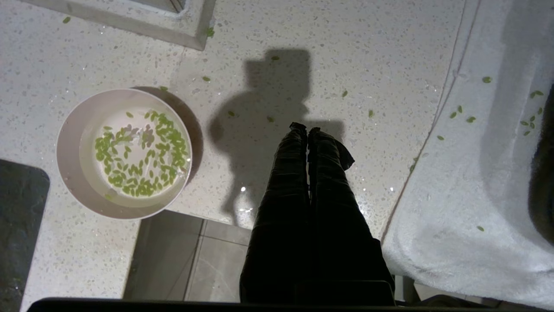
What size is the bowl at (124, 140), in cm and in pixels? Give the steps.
Actual span ≈ 13.0 cm
Endpoints: (124, 89), (124, 219)
Span in pixels = 219 - 89 = 130 px
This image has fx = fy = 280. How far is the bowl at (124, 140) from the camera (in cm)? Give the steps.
Depth = focal length × actual span / span in pixels = 280 × 13.0 / 130 = 28.0 cm
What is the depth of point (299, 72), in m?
0.328
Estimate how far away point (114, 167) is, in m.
0.299
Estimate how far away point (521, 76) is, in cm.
32.9
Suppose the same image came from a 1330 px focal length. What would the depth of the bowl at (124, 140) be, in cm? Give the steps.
Depth = focal length × actual span / span in pixels = 1330 × 13.0 / 130 = 133.0 cm
